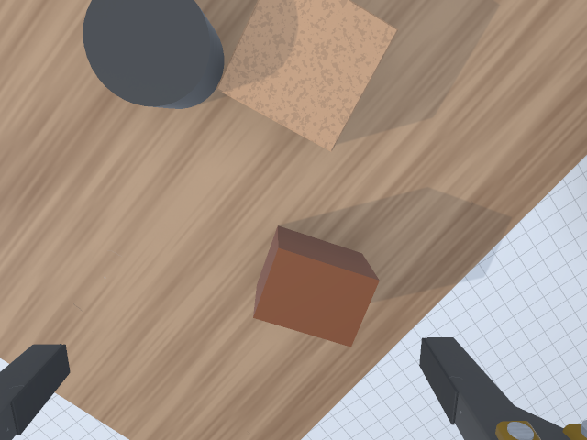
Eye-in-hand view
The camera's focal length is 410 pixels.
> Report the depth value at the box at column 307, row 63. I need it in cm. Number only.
19.3
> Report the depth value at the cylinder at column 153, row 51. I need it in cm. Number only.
17.2
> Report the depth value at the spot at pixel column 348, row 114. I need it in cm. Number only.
20.0
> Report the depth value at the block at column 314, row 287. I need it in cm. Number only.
20.8
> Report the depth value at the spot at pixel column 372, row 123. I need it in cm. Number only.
23.1
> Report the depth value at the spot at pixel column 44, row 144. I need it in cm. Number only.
22.7
